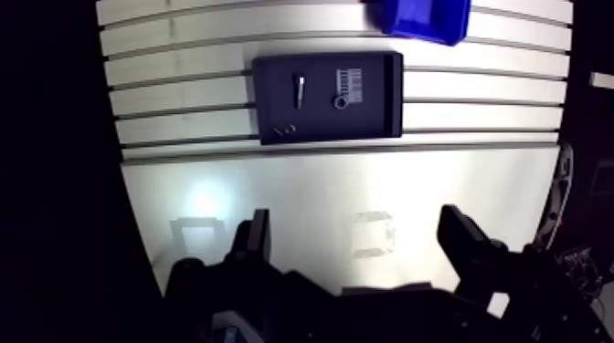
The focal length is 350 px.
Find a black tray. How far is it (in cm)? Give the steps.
Position in the image: (375, 114)
Endpoints: (255, 100), (402, 93)
Size in the image = sqrt((402 - 255)^2 + (100 - 93)^2) = 147 px
Actual size ≈ 20.9 cm
Distance from the camera = focal length * actual size / size in the image = 350 * 20.9 / 147 = 49.8 cm
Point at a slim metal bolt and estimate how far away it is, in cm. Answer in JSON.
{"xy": [300, 87], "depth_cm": 48.8}
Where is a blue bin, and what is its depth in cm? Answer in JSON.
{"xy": [420, 17], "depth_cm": 45.1}
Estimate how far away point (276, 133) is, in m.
0.52
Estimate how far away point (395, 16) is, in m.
0.39
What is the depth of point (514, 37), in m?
0.45
